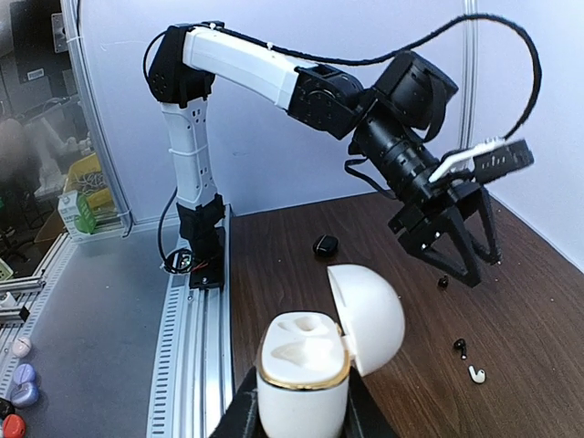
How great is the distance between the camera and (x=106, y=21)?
0.517 metres

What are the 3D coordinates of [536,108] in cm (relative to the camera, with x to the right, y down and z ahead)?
(56.2, -25.5, 54.2)

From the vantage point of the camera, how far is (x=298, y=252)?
633 mm

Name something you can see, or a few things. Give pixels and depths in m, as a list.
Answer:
- white charging case (304,388): 0.063 m
- black case (326,245): 0.611 m

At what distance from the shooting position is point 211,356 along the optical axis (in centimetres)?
43.0

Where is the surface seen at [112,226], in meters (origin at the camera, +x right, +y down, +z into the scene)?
(-0.534, 0.029, 0.794)

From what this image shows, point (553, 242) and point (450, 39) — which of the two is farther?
point (450, 39)

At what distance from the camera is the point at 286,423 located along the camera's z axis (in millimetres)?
62

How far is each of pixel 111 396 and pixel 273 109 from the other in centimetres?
67.8

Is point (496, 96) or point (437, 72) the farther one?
point (496, 96)

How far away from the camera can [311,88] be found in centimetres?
30.6

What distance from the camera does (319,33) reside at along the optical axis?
2.079ft

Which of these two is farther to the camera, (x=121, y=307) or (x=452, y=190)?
(x=121, y=307)

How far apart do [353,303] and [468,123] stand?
929 mm

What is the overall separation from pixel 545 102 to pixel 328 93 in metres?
0.587

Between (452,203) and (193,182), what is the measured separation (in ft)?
1.333

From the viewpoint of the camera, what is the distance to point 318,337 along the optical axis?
0.076 m

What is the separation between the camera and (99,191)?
0.843m
